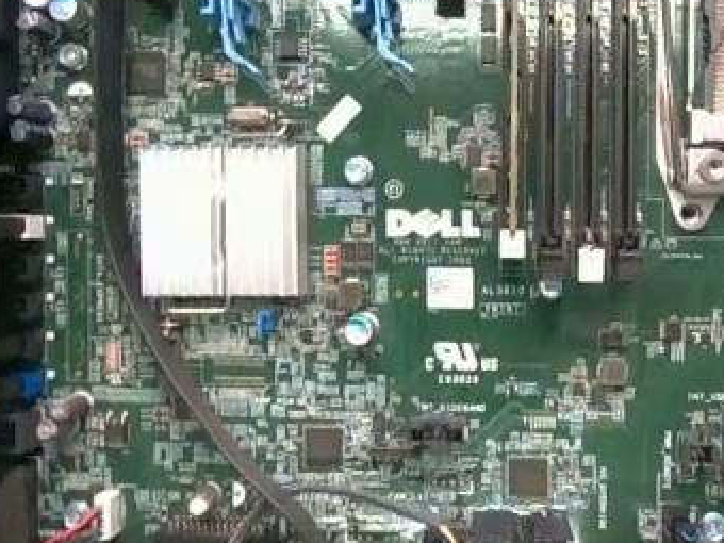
The surface at 52,507 or the surface at 661,160: which one is nearer the camera?
The surface at 661,160.
What's the z-distance of the surface at 30,109 from the camera? In millimetres, please.
249mm.
How far away from the viewer does the surface at 473,182 sit? In millimetres, please.
231mm.
